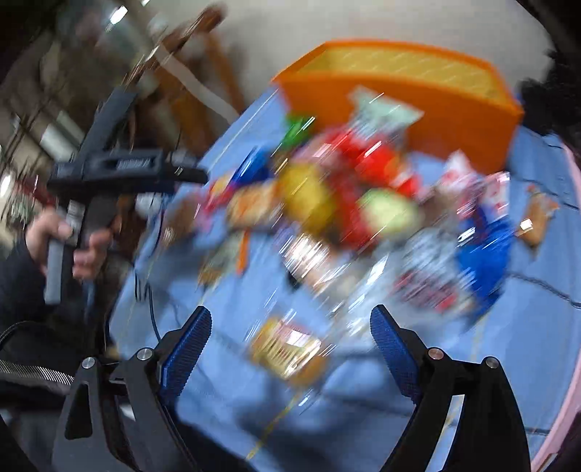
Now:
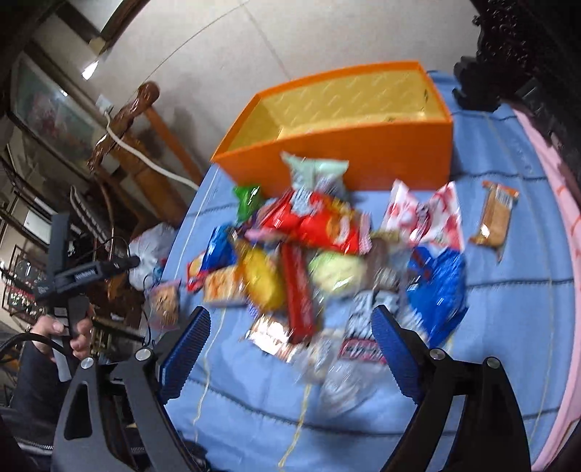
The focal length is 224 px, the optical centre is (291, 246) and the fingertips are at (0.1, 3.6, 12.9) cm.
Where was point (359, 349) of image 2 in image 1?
[414, 290]
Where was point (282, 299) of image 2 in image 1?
[328, 221]
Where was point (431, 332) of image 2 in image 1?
[477, 298]
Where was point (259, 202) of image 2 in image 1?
[310, 133]
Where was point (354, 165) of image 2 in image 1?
[422, 122]
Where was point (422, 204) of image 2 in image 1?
[478, 179]
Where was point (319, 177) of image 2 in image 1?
[385, 120]
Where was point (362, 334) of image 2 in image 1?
[419, 275]
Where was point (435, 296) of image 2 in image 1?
[486, 261]
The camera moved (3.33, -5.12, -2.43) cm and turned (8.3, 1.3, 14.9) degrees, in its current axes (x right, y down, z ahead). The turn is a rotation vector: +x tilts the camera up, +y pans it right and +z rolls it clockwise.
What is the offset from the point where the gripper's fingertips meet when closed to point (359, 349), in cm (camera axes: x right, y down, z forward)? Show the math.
Same point in image 1: (414, 290)
Lens distortion: too large to triangulate
Estimated depth ≈ 14.9 cm
Right of the camera ≈ 5.0 cm
Down from the camera ≈ 7.7 cm
Offset = (right, down, depth) − fingertips = (5.0, 7.7, 14.9) − (0.1, 3.6, 12.9) = (4.9, 4.1, 2.0) cm
Between the fingers? no
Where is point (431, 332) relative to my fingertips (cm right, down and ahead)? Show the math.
Same point in image 1: (477, 298)
Lens distortion: too large to triangulate
Estimated depth ≈ 14.7 cm
Right of the camera ≈ 11.5 cm
Down from the camera ≈ 7.0 cm
Offset = (right, down, depth) − fingertips = (11.5, 7.0, 14.7) − (0.1, 3.6, 12.9) = (11.4, 3.4, 1.8) cm
Between the fingers? no
